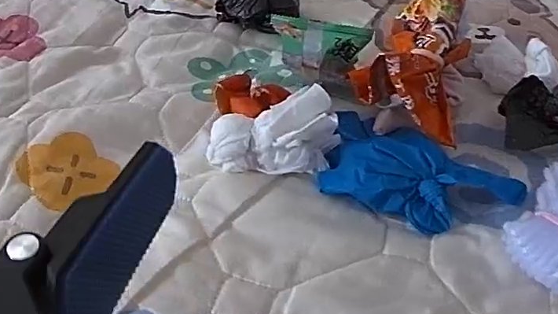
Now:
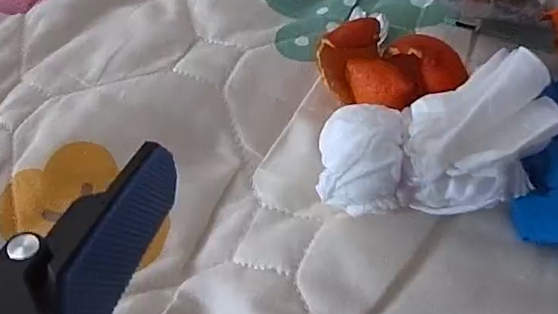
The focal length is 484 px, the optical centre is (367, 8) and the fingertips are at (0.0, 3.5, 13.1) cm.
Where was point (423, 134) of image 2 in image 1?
[260, 124]
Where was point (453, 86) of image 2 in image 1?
[279, 103]
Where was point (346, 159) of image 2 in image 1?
[220, 135]
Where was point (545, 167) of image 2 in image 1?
[338, 156]
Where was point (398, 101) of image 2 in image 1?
[256, 117]
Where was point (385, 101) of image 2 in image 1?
[247, 114]
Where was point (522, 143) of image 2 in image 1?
[313, 132]
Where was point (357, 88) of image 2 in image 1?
[234, 109]
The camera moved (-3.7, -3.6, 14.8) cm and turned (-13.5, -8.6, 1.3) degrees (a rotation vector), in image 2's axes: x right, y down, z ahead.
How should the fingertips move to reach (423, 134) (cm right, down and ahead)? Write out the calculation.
Same point in image 1: (260, 124)
Lens distortion: small
Without the rotation = (260, 124) rotated by (13.5, 8.6, -1.3) degrees = (338, 8)
Parallax in y = 8 - 134 = -126 px
Pixels from centre = 8 - 8 = 0 px
Depth = (focal length × move down - pixels from centre × move ahead) / parallax = (484 × (-3.6) - 0 × 14.8) / (-126) = (-1742.4 - 0) / (-126) = -1742.4 / (-126) = 13.8 cm
Right of the camera = (x - centre x) × depth / focal length = (423 - 367) × 13.8 / 484 = 1.6 cm
Down from the camera = (y - centre y) × depth / focal length = (134 - 8) × 13.8 / 484 = 3.6 cm
Offset = (right, down, depth) - fingertips = (1.6, 3.6, 13.8) - (0.0, 3.5, 13.1) = (1.6, 0.1, 0.7) cm
Between the fingers? maybe
